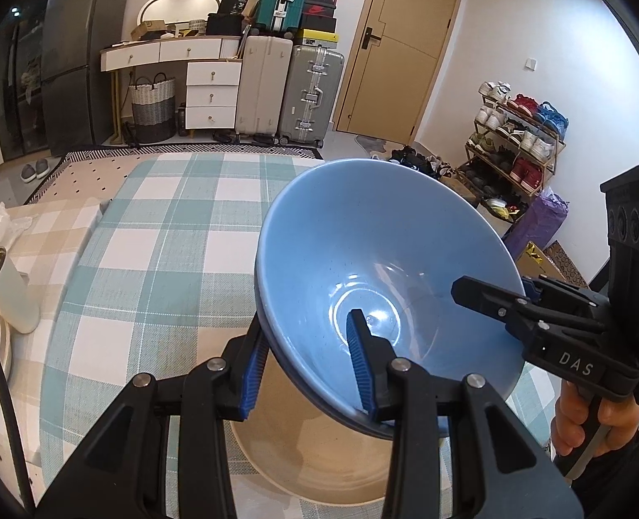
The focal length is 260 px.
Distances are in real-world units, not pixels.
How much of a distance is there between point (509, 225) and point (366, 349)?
1853 mm

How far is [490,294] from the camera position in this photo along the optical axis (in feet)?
0.47

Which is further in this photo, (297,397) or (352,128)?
(352,128)

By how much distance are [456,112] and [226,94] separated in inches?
93.93

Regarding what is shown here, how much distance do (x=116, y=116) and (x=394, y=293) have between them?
271.9 centimetres

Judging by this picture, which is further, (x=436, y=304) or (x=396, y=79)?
(x=396, y=79)

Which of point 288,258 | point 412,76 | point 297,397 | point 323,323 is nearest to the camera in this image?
point 288,258

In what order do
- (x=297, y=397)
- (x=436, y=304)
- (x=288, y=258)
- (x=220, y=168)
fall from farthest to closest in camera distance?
(x=220, y=168) > (x=297, y=397) > (x=436, y=304) > (x=288, y=258)

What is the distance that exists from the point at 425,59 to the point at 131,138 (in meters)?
3.18

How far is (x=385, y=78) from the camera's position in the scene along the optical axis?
7.291ft

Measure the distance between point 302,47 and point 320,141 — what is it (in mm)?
866

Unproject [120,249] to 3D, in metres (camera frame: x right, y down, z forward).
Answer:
(-0.319, -0.013, 0.318)

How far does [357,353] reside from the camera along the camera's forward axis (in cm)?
9.7

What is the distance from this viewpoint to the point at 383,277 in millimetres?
201

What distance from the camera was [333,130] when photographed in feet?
8.61

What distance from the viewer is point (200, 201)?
1.448 ft

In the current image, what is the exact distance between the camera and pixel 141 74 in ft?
4.46

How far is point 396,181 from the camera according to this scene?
0.19 metres

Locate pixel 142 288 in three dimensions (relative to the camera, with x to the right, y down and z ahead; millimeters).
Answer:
(-243, 43, 290)

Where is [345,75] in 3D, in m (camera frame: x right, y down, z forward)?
(0.288, -1.914, 2.147)

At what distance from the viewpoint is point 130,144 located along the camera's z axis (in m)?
1.58

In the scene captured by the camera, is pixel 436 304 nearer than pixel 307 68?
Yes

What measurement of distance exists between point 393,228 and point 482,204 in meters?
1.67
